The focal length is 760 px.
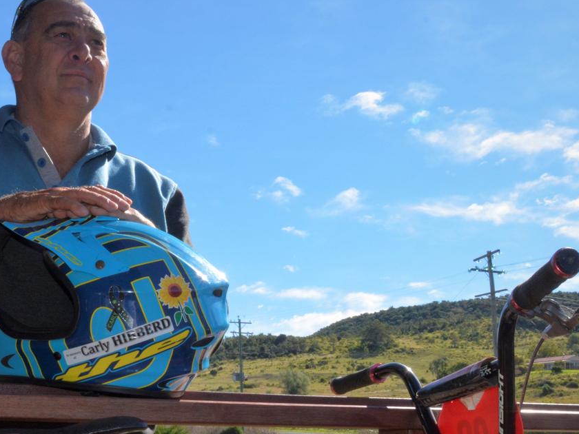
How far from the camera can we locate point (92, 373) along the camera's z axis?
1.58 m

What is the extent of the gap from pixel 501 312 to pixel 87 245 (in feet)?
3.35

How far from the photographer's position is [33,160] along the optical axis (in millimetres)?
2055

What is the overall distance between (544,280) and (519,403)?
504 mm

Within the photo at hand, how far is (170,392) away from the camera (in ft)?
5.43

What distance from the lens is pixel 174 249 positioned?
5.63ft

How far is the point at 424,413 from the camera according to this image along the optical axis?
216cm

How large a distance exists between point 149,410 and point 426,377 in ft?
251

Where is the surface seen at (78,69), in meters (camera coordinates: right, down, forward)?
(-0.60, -0.42, 2.14)

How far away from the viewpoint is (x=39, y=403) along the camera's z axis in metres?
1.30

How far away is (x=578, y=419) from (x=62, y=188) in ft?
5.76

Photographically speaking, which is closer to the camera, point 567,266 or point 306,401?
point 567,266

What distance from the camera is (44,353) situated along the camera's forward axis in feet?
5.16

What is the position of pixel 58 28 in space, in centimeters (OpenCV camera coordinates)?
(-68, -55, 219)

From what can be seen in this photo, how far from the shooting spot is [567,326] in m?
1.75

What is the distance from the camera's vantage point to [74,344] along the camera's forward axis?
1.57m

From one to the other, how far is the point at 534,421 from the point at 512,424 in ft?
1.46

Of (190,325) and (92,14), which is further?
(92,14)

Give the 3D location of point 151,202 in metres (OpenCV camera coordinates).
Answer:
(-0.41, -0.04, 2.24)

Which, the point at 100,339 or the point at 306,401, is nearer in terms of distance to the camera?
the point at 100,339

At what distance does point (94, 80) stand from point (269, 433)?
2611 inches
